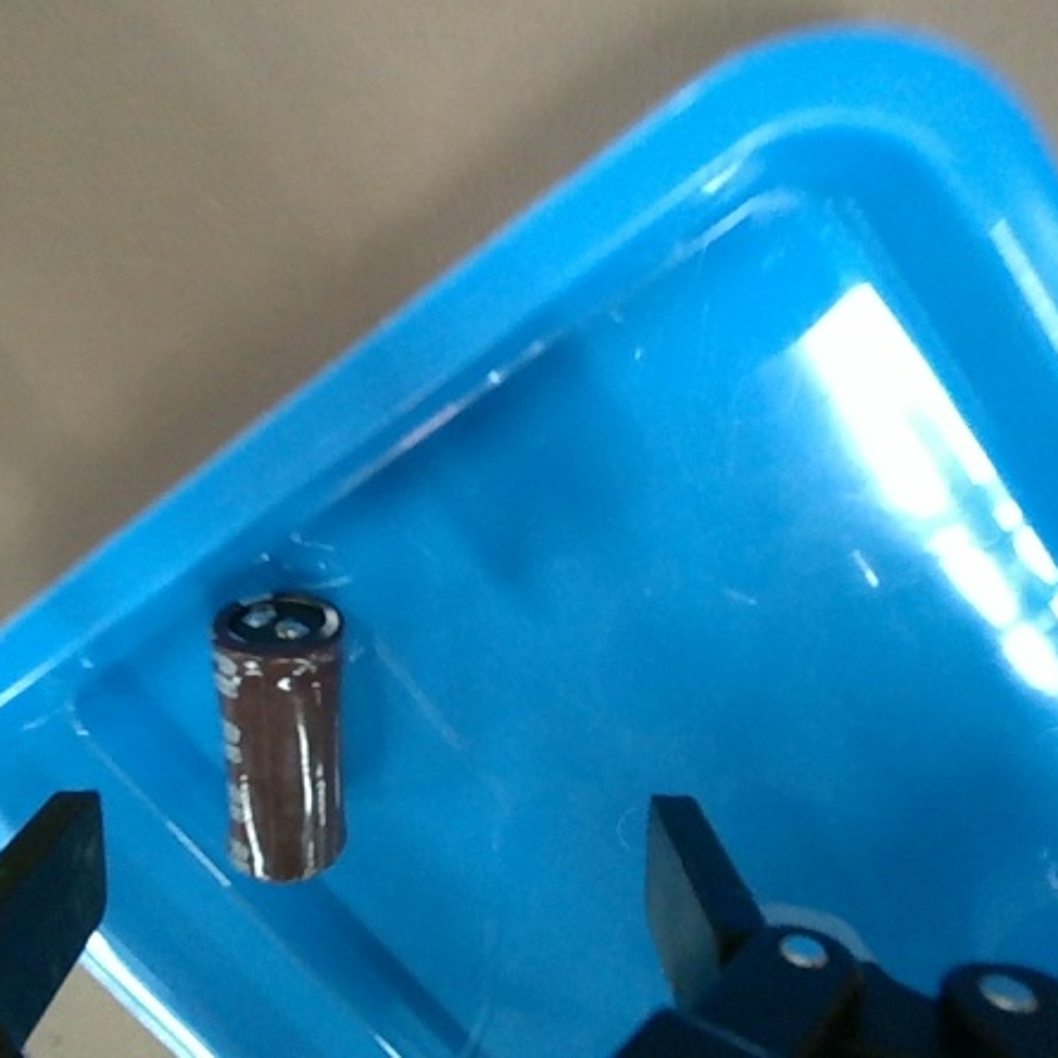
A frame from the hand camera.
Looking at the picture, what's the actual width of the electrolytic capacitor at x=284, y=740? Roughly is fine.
3 cm
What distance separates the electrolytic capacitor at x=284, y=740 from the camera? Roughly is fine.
20 cm
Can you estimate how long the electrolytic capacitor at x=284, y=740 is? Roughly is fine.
7 cm
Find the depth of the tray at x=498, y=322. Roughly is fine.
16 cm
